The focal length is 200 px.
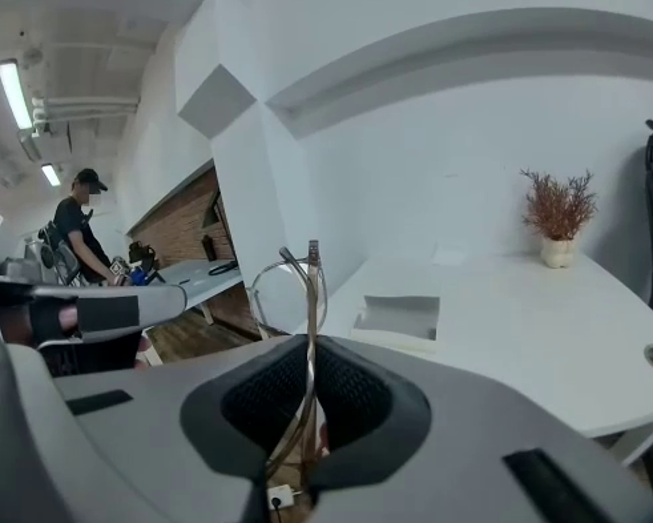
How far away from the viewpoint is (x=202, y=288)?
95.3cm

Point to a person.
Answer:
[81,233]

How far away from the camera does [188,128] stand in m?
0.981

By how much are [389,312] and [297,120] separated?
0.837 meters

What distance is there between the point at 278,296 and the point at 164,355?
1606 millimetres

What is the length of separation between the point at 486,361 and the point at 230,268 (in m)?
1.225

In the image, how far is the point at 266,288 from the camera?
3.070ft

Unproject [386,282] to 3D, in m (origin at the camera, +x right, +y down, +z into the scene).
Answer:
(0.182, 0.067, 0.603)

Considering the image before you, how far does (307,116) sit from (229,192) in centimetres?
50.5

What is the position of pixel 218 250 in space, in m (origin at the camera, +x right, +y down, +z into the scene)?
(-0.839, -0.069, 1.442)

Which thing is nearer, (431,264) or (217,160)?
(431,264)

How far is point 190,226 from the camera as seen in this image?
5.224ft

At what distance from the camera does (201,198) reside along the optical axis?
135.1cm

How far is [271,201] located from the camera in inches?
29.10

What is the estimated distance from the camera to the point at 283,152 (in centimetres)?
72.9

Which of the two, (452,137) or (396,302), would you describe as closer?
(396,302)

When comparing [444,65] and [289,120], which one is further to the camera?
[289,120]

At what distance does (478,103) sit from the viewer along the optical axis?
16.84 inches

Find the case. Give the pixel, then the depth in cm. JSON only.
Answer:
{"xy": [399, 317], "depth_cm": 40.4}
